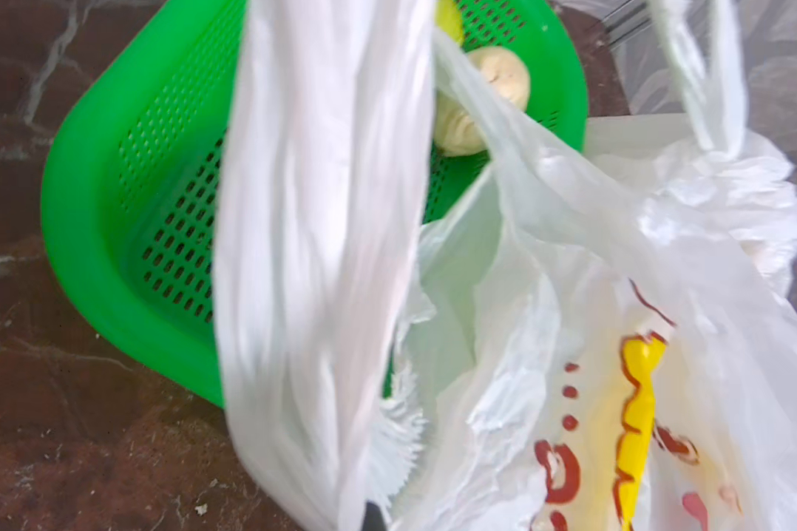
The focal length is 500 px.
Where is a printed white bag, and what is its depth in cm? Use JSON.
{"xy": [692, 156], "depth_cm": 30.0}
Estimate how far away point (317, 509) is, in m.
0.081
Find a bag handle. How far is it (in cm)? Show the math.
Position in the image: (712, 89)
Edges: (669, 68), (741, 51)
Apparent span = √((741 - 669)² + (68 - 51)²) = 74 px
True span ≈ 4.0 cm
Depth = focal length × true span / apparent span = 500 × 4.0 / 74 = 27.0 cm
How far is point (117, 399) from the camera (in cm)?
25.6
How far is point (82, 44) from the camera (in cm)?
29.5
